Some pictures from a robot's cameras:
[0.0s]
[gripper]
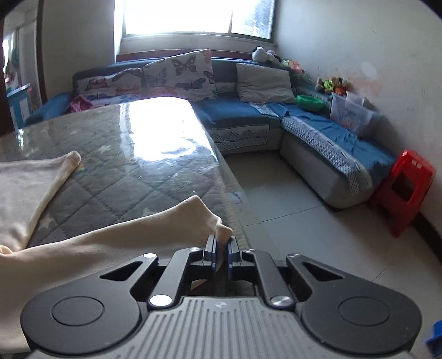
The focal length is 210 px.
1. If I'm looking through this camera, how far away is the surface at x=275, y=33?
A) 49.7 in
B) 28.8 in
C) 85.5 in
C)
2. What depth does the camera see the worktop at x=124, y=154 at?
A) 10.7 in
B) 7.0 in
A)
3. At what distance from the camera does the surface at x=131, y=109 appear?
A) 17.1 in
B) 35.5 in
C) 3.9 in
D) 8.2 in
A)
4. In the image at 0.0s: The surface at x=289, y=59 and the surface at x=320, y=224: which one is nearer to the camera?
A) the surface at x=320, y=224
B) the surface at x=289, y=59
A)
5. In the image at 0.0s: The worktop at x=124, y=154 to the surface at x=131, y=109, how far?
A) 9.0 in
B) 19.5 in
A)
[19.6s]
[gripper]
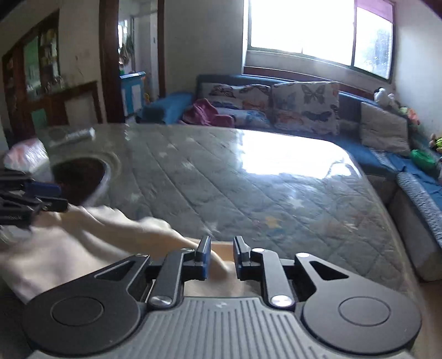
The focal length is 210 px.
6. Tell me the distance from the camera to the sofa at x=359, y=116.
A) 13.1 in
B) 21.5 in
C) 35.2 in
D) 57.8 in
D)
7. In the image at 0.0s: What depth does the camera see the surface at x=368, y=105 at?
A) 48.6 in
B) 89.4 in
A)
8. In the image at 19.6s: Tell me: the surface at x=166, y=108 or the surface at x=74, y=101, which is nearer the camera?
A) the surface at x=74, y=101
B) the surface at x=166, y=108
B)
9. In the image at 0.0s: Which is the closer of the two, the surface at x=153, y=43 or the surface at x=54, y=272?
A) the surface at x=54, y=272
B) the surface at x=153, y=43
A)
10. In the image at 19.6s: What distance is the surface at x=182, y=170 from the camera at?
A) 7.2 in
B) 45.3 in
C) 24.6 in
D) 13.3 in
D)
